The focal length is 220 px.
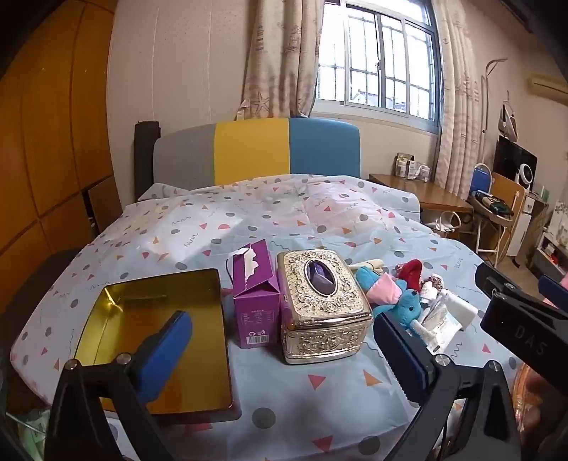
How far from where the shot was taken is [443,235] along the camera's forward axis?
3.182 feet

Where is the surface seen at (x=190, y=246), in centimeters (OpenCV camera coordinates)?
(-25.2, -0.3, 56.4)

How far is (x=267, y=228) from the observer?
0.71 m

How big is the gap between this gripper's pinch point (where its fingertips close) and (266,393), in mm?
209

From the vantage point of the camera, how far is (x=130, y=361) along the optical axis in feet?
0.20

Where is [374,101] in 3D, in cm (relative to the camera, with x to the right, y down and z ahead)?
(67.1, -106.7, 122.2)

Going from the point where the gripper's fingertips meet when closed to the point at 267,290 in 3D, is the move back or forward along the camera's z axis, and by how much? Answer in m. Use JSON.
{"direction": "forward", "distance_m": 0.142}

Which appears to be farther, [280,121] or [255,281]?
[280,121]

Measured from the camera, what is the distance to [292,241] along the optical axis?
58.9 cm

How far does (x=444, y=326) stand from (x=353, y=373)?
0.19 meters

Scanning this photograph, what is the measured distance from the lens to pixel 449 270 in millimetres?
483

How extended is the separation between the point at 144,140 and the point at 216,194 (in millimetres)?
659

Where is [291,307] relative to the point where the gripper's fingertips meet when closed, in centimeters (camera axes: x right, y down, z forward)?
(1.2, 4.1, 14.3)

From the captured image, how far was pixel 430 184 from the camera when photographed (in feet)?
4.07

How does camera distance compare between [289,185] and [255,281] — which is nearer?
[255,281]

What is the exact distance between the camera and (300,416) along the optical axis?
22.3 cm

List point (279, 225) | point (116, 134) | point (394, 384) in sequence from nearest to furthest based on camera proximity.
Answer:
point (394, 384) → point (279, 225) → point (116, 134)

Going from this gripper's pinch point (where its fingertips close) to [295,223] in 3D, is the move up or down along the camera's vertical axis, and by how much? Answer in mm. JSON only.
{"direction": "up", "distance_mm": 117}

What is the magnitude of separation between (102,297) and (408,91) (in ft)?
6.50

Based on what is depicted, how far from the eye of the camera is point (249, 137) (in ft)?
3.21

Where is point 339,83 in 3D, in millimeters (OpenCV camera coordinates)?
(413, -1176, 1196)

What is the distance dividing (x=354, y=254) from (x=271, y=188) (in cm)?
54.9

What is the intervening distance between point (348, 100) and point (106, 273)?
62.05 inches

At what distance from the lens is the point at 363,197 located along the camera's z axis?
78.0 cm

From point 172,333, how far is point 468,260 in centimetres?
77.7

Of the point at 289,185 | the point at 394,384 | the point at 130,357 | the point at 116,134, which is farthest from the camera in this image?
the point at 116,134

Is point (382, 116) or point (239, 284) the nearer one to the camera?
point (239, 284)
